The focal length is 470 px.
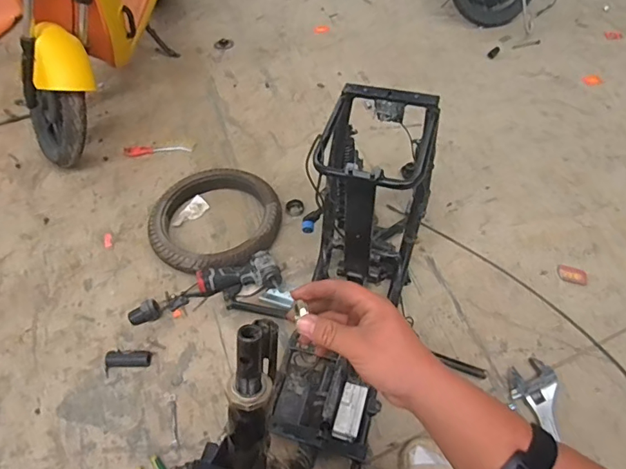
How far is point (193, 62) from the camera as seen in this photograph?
187.1 cm

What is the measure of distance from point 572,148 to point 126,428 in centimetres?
148.0

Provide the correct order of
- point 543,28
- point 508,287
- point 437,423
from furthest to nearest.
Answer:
point 543,28 → point 508,287 → point 437,423

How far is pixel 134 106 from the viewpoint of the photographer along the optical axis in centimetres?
171.8

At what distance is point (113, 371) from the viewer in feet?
3.54

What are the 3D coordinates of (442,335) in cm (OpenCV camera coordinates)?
(30.6, 24.0, 109.9)

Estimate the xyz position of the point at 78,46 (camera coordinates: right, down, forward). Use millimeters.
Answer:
(-673, -539, 1336)

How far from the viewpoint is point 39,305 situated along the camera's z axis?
119.6cm

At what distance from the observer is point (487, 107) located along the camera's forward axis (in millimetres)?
1643

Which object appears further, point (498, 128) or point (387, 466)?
point (498, 128)

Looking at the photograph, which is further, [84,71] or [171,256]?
[84,71]

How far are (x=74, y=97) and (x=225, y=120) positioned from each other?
488mm

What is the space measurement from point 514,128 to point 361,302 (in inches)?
54.19

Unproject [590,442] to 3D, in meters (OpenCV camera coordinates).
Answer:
(0.559, 0.419, 0.939)

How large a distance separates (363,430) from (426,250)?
515mm

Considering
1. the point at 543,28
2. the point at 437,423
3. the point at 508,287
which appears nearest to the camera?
the point at 437,423

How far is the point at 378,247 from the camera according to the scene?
3.846 ft

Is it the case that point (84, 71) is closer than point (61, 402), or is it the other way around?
point (61, 402)

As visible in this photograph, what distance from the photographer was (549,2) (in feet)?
6.64

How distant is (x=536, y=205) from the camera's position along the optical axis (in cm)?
134.0

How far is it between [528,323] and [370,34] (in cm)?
139.5

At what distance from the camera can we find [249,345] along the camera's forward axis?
426 millimetres

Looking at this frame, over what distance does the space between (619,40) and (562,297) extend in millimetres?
1288
